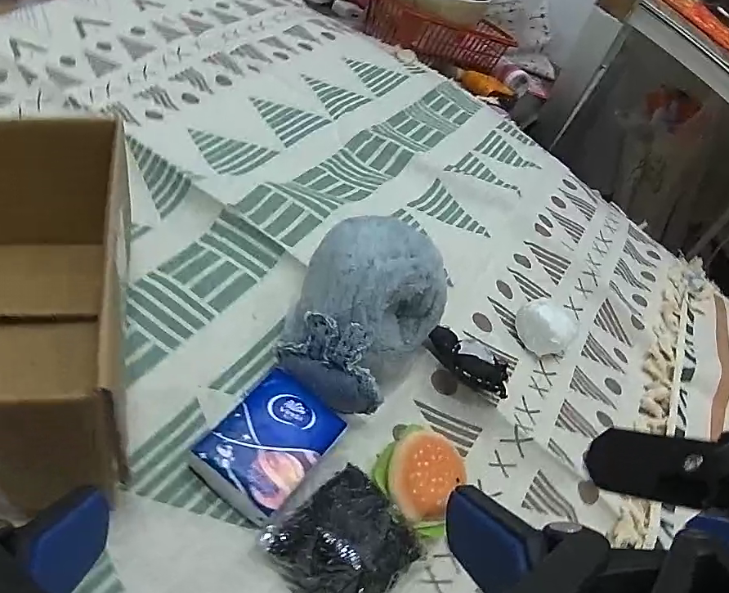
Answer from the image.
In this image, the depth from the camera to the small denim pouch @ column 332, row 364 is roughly 31 cm.
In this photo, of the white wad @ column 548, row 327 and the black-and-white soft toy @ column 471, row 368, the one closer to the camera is the black-and-white soft toy.
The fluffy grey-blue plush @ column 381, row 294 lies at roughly 31 cm from the camera.
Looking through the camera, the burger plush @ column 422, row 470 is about 30 cm away.
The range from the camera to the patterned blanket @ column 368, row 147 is 54 cm.
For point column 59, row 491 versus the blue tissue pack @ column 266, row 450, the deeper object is the blue tissue pack @ column 266, row 450.
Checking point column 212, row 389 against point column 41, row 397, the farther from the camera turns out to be point column 212, row 389.
